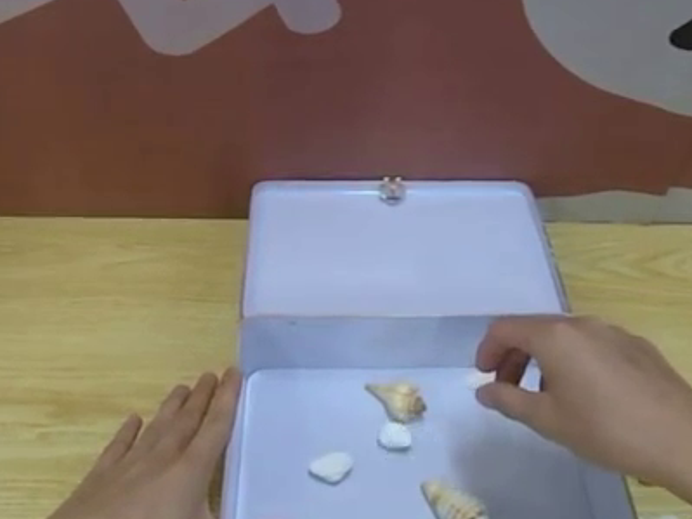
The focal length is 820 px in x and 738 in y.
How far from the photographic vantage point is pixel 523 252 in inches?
26.17

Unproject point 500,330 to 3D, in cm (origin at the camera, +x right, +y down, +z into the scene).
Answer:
(9.1, 4.6, 48.5)

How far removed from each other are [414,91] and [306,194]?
0.148 meters

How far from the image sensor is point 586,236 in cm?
73.7

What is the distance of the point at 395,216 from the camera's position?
70.1 cm

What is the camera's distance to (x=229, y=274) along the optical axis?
0.724 metres

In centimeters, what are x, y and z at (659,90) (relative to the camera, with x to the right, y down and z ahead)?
(24.2, -14.5, 62.3)

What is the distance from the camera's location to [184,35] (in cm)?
58.4

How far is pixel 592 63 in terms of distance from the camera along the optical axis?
0.606 metres

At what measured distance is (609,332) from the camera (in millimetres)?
445

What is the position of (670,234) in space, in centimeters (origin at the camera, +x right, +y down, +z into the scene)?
(29.4, -2.5, 74.1)

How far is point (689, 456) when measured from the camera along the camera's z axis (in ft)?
1.299

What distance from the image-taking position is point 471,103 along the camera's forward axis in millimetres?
644
